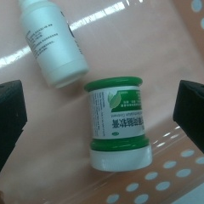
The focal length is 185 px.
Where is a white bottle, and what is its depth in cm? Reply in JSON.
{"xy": [53, 42], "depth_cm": 11.5}
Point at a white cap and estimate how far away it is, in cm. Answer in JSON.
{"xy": [122, 160], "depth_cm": 10.7}
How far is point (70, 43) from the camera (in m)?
0.12
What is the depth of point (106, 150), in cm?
11.0
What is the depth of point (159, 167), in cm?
13.1
